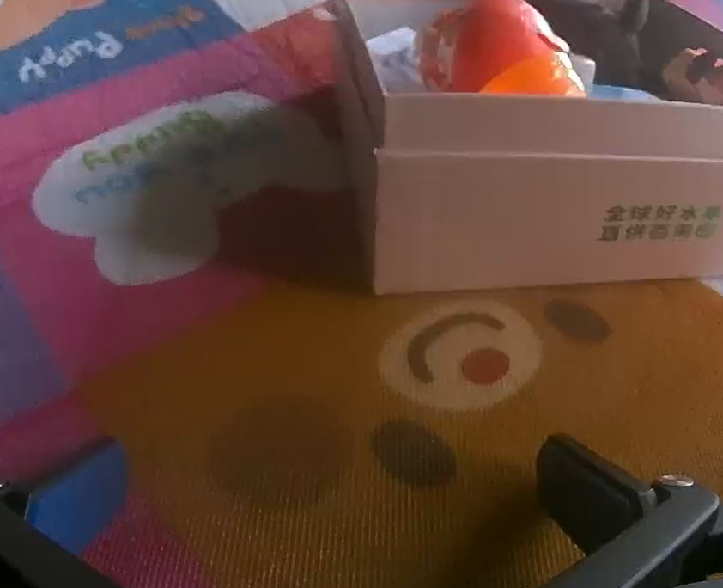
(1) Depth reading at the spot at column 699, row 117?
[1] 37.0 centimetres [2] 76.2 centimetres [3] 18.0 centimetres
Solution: 3
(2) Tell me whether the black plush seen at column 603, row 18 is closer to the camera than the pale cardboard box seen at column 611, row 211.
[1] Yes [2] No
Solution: 2
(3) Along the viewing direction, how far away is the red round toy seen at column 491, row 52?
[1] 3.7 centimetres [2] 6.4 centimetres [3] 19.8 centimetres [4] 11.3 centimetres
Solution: 3
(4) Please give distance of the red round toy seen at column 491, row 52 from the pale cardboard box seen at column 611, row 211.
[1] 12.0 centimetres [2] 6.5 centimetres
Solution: 2
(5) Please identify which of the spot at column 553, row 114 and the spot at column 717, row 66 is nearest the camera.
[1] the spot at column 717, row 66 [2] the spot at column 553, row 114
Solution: 2
